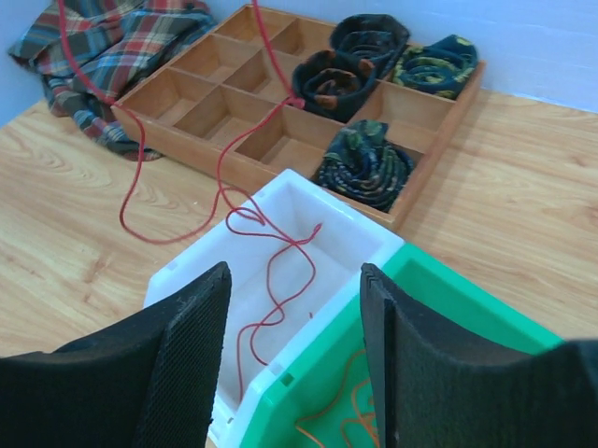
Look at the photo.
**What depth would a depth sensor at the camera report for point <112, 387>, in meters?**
0.063

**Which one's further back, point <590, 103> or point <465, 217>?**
point <590, 103>

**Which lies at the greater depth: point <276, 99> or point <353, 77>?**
point <276, 99>

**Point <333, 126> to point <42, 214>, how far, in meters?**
0.341

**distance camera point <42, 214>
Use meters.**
0.462

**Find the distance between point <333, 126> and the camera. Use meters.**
0.413

